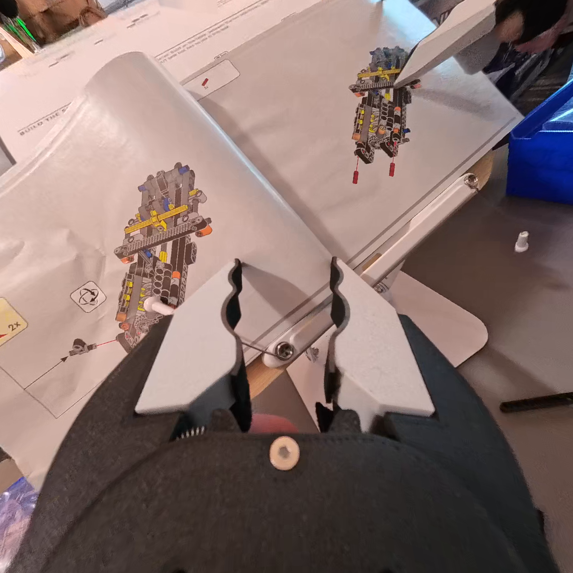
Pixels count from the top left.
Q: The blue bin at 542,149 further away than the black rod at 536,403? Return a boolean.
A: true
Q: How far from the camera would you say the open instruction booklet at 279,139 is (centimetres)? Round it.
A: around 18 centimetres
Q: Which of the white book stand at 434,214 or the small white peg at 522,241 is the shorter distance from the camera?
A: the white book stand
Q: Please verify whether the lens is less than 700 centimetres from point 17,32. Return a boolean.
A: true
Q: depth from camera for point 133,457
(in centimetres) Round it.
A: around 5 centimetres
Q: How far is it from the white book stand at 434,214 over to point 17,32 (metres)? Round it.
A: around 6.77 metres
